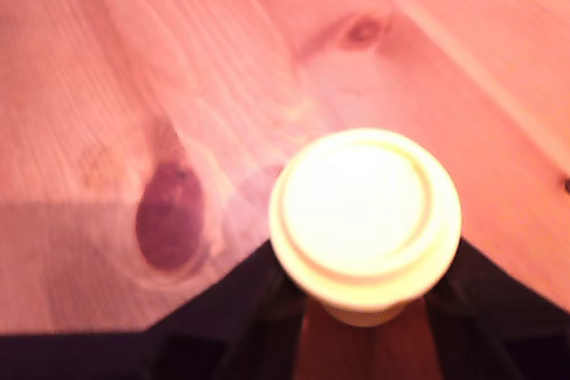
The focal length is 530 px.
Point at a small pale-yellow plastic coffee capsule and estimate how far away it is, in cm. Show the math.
Pixel: (366, 213)
Edge pixels: (298, 153), (431, 286)
Span in pixels = sqrt((431 - 298)^2 + (286 - 153)^2) = 188 px
Physical span: about 3.4 cm
Depth = focal length * physical span / span in pixels = 530 * 3.4 / 188 = 9.6 cm
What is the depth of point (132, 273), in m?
0.141
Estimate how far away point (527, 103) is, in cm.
17.4
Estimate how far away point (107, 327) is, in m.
0.132
